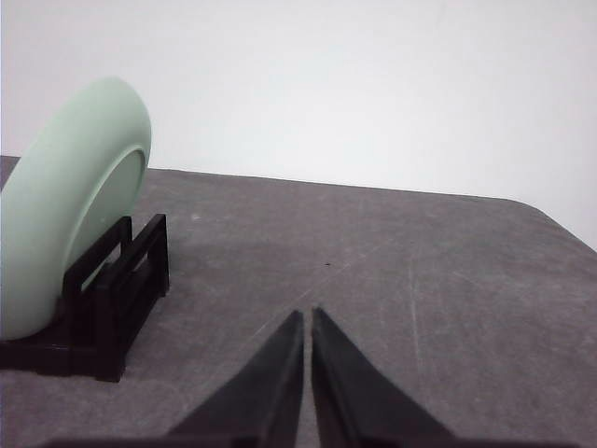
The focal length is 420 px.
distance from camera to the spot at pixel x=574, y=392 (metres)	0.326
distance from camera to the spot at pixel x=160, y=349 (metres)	0.324
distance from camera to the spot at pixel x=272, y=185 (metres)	0.690
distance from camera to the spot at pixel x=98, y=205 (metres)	0.278
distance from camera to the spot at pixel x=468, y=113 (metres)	0.691
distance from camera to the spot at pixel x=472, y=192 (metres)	0.749
